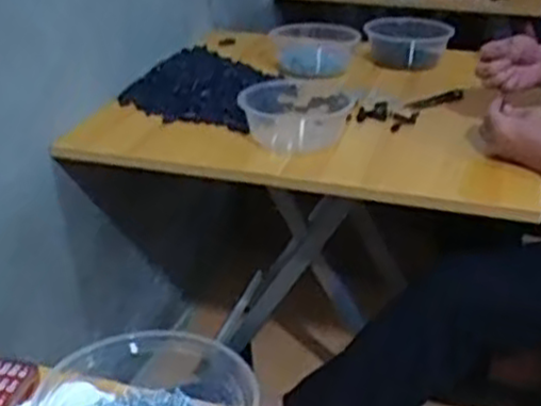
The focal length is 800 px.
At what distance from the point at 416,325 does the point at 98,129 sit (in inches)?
21.11

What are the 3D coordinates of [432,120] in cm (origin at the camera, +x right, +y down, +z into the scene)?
(22.4, -11.3, 111.5)

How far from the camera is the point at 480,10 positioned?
185.7 centimetres

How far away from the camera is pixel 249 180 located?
96.6 centimetres

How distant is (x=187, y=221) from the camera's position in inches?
65.31

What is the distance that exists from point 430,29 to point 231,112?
0.404 meters

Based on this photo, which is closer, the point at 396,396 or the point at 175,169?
the point at 175,169

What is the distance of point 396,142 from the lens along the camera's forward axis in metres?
1.041

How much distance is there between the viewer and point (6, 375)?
57.4 cm

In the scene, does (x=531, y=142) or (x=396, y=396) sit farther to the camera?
(x=396, y=396)

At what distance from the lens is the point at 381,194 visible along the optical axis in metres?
0.934

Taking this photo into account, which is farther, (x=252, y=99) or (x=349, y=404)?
(x=349, y=404)

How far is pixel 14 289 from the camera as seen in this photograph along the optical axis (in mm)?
983

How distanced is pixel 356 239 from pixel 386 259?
75 mm

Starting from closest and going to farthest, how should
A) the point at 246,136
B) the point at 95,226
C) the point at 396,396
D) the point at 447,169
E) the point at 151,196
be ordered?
the point at 447,169 → the point at 246,136 → the point at 95,226 → the point at 396,396 → the point at 151,196

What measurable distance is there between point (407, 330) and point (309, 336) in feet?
1.265

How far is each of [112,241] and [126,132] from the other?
0.570ft

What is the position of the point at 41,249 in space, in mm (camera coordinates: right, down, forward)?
(-298, 61, 1038)

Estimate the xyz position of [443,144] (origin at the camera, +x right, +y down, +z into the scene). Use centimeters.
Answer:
(22.0, -7.4, 102.2)

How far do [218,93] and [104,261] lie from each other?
30.3 cm

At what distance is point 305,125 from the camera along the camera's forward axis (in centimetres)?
101.9

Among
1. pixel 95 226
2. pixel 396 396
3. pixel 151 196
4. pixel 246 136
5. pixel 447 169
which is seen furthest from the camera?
pixel 151 196

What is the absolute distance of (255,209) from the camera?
157.7 cm
